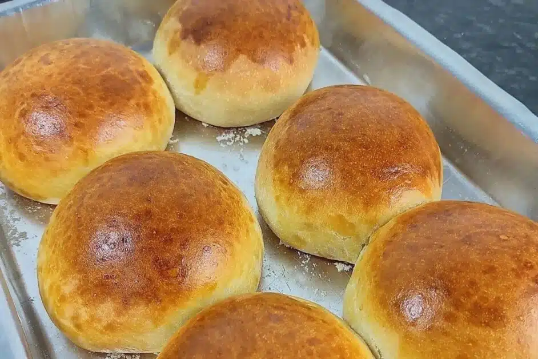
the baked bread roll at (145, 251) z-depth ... 33.5 cm
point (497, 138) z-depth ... 42.7 cm
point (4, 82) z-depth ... 41.2 cm
